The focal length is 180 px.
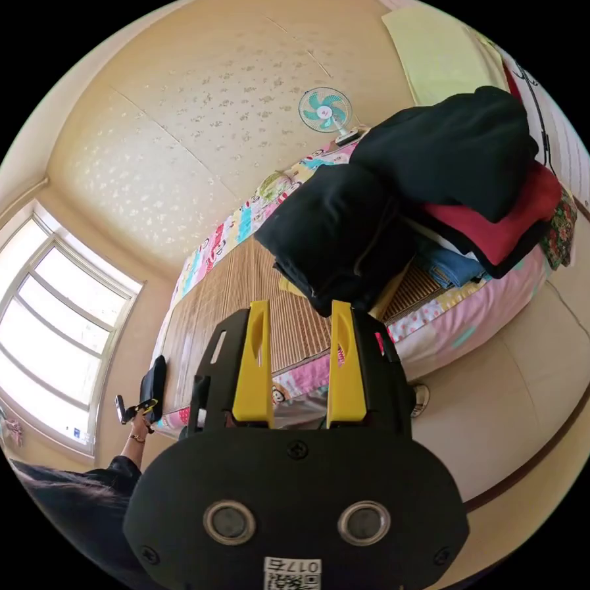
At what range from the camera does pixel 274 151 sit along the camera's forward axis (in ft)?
3.67

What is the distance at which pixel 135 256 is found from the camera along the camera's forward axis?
153.9cm

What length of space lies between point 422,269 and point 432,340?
140mm

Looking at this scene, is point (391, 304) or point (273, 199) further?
point (273, 199)

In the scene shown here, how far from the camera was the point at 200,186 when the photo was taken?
1227mm

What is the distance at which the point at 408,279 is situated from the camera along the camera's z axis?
0.33 metres

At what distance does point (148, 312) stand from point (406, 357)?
2002 mm

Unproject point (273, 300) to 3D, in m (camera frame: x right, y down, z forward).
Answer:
(-0.063, 0.017, 0.530)

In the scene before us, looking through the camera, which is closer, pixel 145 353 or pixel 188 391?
pixel 188 391

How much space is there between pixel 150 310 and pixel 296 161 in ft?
6.05

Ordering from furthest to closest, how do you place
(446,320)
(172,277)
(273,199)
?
(172,277) → (273,199) → (446,320)

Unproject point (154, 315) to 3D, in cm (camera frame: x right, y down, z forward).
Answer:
(-137.5, 17.5, 149.3)

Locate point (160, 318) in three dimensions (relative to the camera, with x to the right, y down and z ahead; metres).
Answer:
(-1.325, 0.205, 1.536)

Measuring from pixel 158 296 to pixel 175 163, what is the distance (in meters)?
1.27

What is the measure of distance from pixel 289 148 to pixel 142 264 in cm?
182.8

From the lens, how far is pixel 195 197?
4.221ft

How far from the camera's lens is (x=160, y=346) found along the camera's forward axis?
100.1cm

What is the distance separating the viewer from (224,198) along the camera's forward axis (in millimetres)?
1346

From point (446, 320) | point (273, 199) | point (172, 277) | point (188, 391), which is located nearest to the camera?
point (446, 320)

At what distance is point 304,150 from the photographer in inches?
44.50

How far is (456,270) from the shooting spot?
0.25m

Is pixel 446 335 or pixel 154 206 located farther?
pixel 154 206

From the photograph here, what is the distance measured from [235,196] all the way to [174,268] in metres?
1.04
